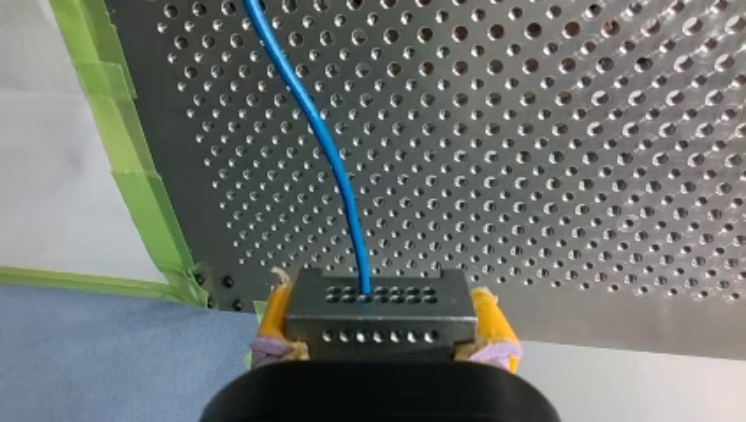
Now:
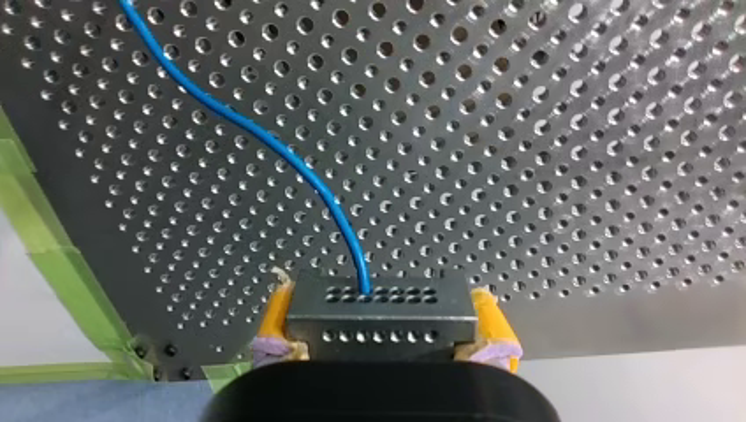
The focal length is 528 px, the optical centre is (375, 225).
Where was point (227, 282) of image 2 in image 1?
[294, 228]
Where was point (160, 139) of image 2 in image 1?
[261, 87]
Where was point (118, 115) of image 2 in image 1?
[225, 57]
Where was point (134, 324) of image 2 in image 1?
[198, 253]
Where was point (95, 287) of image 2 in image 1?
[170, 213]
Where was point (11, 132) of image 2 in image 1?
[121, 57]
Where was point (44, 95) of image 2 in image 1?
[160, 28]
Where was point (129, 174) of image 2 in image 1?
[223, 114]
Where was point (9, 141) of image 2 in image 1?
[117, 66]
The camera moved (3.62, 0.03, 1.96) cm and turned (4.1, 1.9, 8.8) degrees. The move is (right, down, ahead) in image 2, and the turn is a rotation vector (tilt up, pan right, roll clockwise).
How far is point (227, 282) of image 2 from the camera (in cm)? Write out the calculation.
In image 1: (294, 228)
Lens distortion: small
Without the rotation = (294, 228) rotated by (-4.1, -1.9, -8.8) degrees = (280, 280)
Disparity in x = 280 - 227 = 53 px
Pixels from centre = 280 - 375 = -95 px
Depth = (focal length * move right - pixels from centre * move ahead) / disparity = (528 * 3.62 - (-95) * 1.96) / 53 = (1911.36 - (-186.2)) / 53 = 2097.56 / 53 = 39.6 cm
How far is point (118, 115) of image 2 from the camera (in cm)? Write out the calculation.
In image 1: (225, 57)
Lens distortion: small
Without the rotation = (225, 57) rotated by (-4.1, -1.9, -8.8) degrees = (188, 122)
Disparity in x = 188 - 118 = 70 px
Pixels from centre = 188 - 375 = -187 px
Depth = (focal length * move right - pixels from centre * move ahead) / disparity = (528 * 3.62 - (-187) * 1.96) / 70 = (1911.36 - (-366.52)) / 70 = 2277.88 / 70 = 32.5 cm
